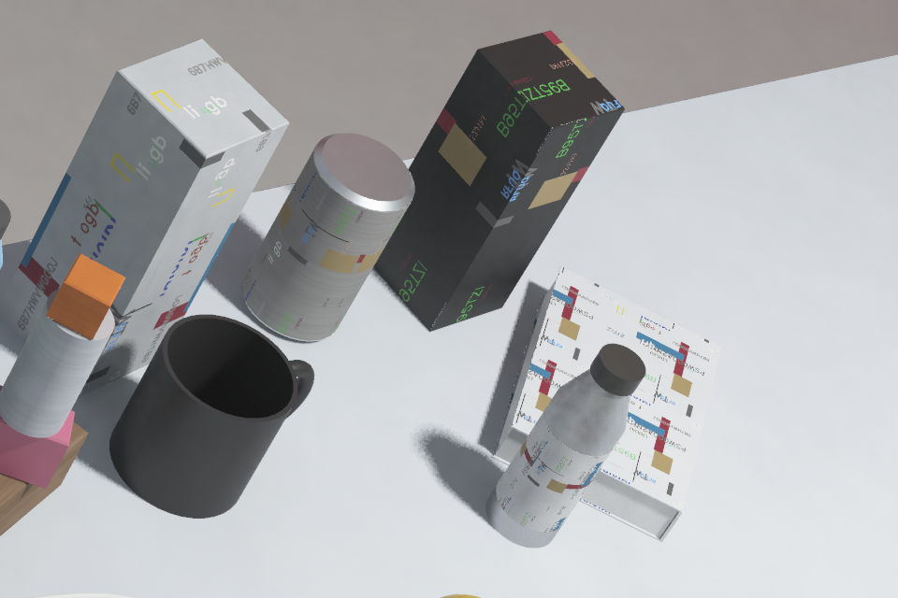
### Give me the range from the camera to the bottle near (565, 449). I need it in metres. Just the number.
2.21

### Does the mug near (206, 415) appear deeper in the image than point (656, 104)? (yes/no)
No.

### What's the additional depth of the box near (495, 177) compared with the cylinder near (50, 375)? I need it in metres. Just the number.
0.31

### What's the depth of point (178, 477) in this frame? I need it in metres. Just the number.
2.13

